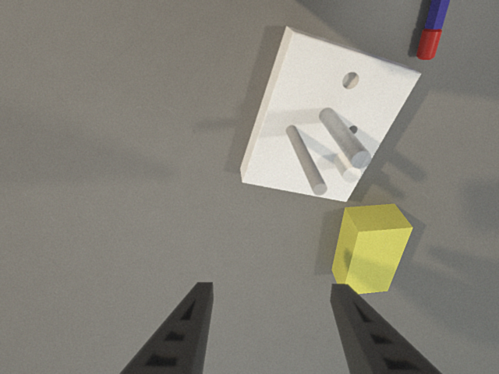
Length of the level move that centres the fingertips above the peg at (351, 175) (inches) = 1.8
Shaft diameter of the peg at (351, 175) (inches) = 0.3
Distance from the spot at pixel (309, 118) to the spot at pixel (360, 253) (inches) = 3.5
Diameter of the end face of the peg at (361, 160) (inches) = 0.3
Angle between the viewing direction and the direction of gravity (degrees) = 36
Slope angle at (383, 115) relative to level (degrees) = 0
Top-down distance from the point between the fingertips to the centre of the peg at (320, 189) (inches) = 1.1
